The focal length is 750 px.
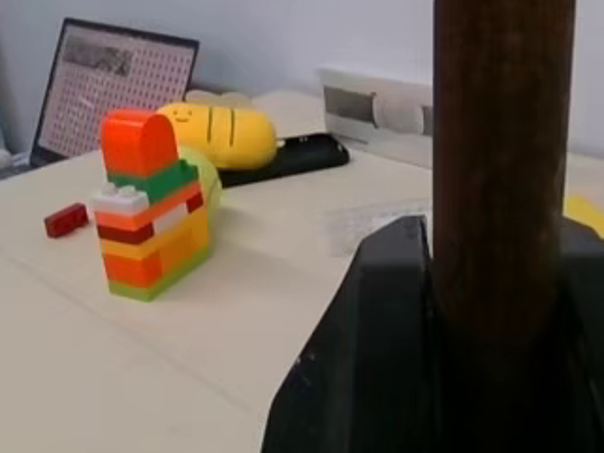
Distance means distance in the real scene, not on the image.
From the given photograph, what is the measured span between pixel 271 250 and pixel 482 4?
0.47 m

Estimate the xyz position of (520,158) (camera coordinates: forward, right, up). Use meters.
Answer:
(0.064, 0.019, 0.006)

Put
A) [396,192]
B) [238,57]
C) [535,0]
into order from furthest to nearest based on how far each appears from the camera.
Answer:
[238,57] > [396,192] > [535,0]

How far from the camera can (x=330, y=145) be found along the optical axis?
0.69 m

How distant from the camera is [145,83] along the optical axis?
3.319 ft

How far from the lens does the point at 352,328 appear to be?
0.07 m

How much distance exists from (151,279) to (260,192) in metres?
0.18

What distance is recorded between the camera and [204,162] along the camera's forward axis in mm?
536

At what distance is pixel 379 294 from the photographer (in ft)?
0.23

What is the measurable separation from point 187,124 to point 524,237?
1.949 feet

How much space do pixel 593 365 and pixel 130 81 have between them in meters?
1.03

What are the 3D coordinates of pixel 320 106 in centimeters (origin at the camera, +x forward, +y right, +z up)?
(82.6, 2.2, 13.5)

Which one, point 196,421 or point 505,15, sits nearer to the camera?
point 505,15

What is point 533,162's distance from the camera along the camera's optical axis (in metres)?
0.06

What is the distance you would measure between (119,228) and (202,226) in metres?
0.07

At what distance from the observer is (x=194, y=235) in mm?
510

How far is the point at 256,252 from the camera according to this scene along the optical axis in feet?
1.73

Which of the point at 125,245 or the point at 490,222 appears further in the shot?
the point at 125,245

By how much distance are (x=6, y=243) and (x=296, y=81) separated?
398 millimetres

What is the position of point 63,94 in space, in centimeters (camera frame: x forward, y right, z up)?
(116.2, -35.9, 20.2)

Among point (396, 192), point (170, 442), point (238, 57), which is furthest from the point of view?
point (238, 57)

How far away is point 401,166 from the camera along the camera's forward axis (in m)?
0.67

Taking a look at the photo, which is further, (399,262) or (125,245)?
(125,245)
